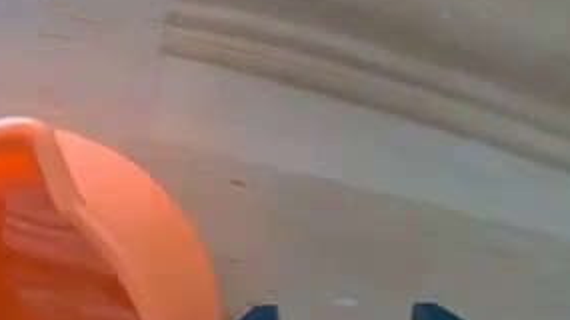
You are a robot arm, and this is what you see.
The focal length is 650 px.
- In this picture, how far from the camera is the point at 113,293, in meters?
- 0.14m
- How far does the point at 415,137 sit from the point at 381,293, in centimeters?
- 3cm
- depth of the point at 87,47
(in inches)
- 5in
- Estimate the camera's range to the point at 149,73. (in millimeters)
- 136mm
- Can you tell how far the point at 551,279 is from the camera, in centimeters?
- 13cm
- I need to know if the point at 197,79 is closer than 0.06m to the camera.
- No
